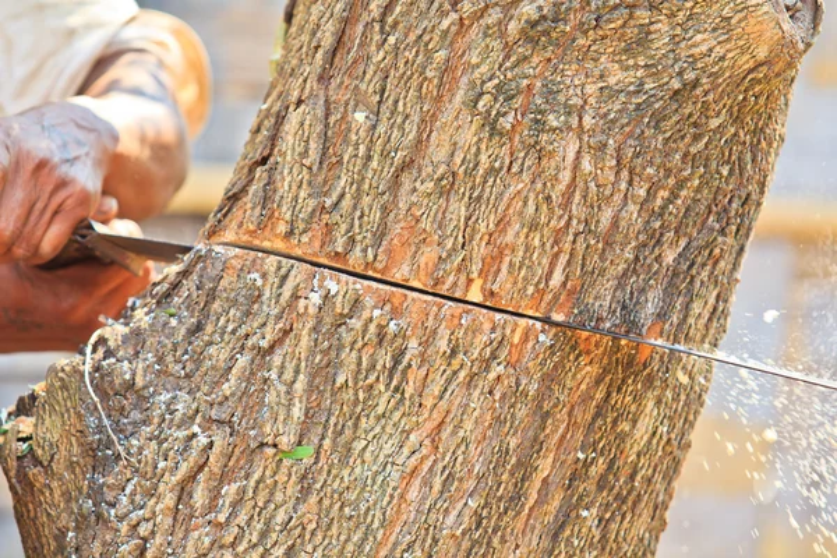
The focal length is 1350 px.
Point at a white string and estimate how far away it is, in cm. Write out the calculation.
Location: (94, 395)
Edges: (91, 336), (123, 462)
Apparent span = √((123 - 91)² + (462 - 336)²) = 130 px
Actual span ≈ 11.0 cm
Distance from the camera = focal length · actual span / apparent span = 1350 · 11.0 / 130 = 114.2 cm
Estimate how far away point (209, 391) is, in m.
1.112
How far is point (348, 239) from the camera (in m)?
1.104
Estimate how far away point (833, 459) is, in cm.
124.7
